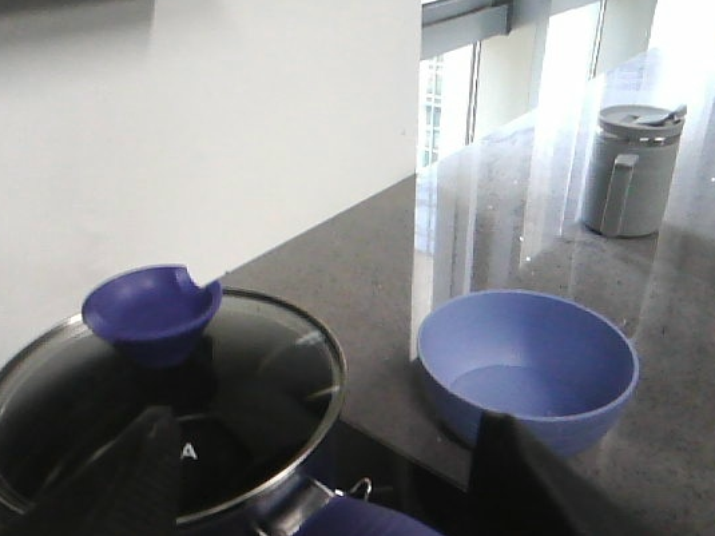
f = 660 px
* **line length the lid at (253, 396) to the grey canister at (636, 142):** 55 cm
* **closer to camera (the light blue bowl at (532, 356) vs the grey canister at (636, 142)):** the light blue bowl
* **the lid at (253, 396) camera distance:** 29 cm
